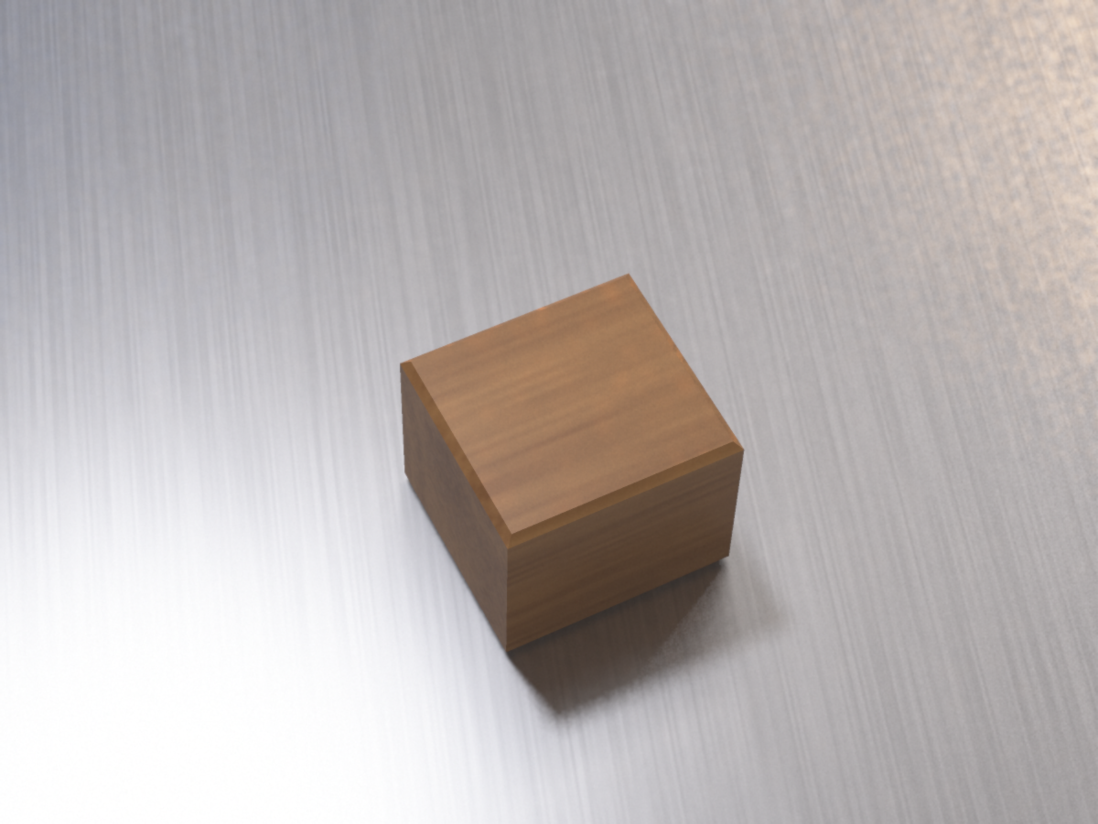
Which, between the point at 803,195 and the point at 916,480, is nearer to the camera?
the point at 916,480

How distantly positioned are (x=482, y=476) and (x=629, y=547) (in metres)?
0.028

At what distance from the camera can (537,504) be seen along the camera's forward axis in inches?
15.80

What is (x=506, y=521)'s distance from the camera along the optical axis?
399 millimetres

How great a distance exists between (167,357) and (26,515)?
0.038 meters

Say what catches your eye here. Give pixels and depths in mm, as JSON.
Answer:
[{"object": "block", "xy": [569, 460], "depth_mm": 406}]

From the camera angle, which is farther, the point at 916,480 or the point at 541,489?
the point at 916,480

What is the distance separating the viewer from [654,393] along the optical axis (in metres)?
0.413

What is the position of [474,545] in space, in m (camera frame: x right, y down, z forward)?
(-0.012, 0.021, 0.417)

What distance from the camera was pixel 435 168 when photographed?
482 mm

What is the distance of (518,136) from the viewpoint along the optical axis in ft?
1.596

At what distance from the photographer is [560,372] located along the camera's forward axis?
41.5cm

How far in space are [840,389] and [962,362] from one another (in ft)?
0.073

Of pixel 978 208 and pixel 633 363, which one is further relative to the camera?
pixel 978 208

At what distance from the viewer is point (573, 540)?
1.331 feet

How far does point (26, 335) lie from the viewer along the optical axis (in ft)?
1.505

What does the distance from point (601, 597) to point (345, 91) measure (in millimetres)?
120

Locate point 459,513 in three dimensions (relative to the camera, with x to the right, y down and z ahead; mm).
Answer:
(-14, 16, 418)
